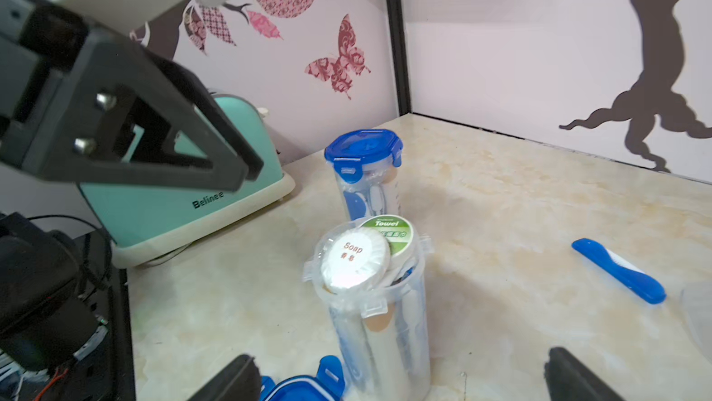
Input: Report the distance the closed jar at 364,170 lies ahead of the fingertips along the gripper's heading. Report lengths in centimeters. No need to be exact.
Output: 24 centimeters
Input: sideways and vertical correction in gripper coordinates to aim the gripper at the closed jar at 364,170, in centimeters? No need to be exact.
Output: left 4 centimeters, then down 4 centimeters
